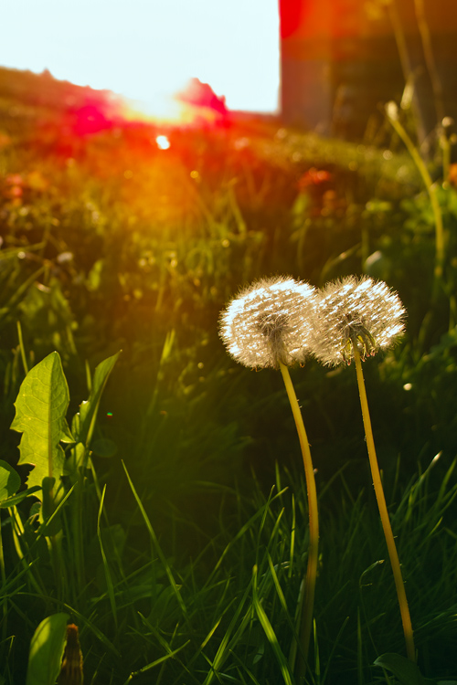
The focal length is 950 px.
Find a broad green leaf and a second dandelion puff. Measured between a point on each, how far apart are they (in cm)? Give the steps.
Broad green leaf: pixel (44, 419), depth ≈ 48.3 cm
Second dandelion puff: pixel (281, 345), depth ≈ 41.8 cm
Gap in the image plane ≈ 12.3 cm
Depth gap = 48.3 − 41.8 = 6.5 cm
Distance = √(gap in the image plane² + depth gap²) = √(12.3² + 6.5²) = 13.9 cm
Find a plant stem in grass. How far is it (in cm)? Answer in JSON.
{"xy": [383, 511], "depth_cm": 41.4}
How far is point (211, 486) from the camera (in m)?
0.61
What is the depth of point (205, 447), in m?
0.62
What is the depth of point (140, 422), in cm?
62.6
